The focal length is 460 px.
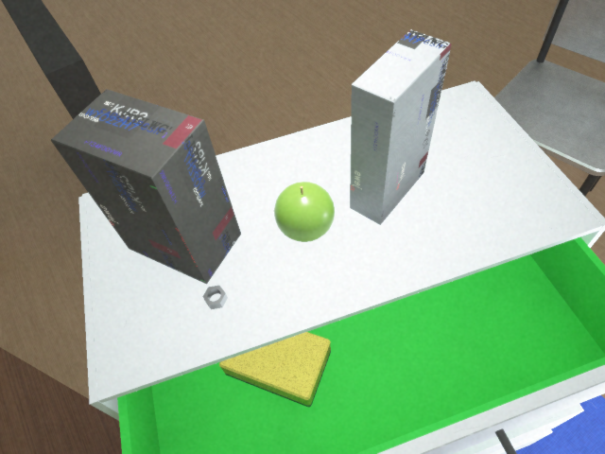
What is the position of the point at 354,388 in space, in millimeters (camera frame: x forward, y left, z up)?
(487, -56, -172)

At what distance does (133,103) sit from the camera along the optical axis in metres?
0.37

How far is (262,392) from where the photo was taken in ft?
1.61

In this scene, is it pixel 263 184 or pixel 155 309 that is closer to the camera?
pixel 155 309

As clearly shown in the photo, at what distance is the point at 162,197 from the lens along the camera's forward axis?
33.7cm

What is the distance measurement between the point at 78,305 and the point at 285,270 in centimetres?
160.0

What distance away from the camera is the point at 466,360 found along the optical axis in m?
0.49

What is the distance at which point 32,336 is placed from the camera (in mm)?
1717

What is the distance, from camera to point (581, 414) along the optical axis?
2.859 ft

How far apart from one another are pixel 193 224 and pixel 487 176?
0.32 metres

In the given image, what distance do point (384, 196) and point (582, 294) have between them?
0.25 meters

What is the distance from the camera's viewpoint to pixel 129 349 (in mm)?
416

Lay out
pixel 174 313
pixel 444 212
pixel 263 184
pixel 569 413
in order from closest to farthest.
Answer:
pixel 174 313
pixel 444 212
pixel 263 184
pixel 569 413

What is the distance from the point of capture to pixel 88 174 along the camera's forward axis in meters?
0.37

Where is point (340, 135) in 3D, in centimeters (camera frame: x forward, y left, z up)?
(55.4, -4.7, 11.1)

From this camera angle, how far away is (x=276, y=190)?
51.2 cm

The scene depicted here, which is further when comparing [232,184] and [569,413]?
[569,413]

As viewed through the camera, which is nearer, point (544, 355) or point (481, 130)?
point (544, 355)

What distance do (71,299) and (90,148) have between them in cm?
167.3

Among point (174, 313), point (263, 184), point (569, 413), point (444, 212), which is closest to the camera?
point (174, 313)

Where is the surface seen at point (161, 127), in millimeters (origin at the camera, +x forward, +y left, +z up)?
(350, 109, 77)

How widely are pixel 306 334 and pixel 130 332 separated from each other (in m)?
0.18

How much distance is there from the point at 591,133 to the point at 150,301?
154.3 centimetres
